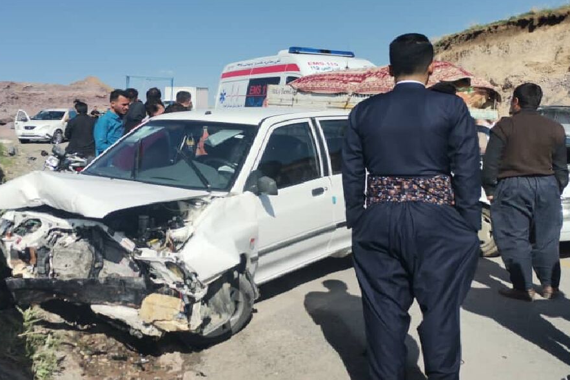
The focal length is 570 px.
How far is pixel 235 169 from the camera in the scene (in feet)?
15.7

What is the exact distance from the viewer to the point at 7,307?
4.31m

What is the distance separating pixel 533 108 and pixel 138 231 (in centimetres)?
360

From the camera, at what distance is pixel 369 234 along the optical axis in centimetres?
326

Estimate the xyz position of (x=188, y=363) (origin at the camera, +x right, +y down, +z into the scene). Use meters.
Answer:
(-0.70, 1.26, 4.09)

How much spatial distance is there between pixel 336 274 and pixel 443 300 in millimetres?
3029

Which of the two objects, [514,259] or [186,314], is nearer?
[186,314]

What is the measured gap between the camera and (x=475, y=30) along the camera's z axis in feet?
76.7

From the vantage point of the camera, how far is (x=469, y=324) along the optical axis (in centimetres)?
488

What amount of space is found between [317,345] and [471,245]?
5.50 ft

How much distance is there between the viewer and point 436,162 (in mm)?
3130

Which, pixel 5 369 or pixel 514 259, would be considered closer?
pixel 5 369

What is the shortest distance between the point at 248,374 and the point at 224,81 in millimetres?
14212

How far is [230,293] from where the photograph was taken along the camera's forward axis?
431cm

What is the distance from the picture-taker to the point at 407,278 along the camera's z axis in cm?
328

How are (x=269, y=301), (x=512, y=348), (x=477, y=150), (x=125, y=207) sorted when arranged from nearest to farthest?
1. (x=477, y=150)
2. (x=125, y=207)
3. (x=512, y=348)
4. (x=269, y=301)

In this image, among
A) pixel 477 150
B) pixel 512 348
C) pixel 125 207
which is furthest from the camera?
pixel 512 348

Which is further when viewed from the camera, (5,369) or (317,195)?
(317,195)

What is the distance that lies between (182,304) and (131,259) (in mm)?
480

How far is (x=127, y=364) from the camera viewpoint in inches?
159

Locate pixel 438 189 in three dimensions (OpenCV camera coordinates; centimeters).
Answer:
(83, 0, 315)

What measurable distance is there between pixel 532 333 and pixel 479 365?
87 cm

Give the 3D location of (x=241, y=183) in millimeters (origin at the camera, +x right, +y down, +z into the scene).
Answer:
(-357, -53, 4637)
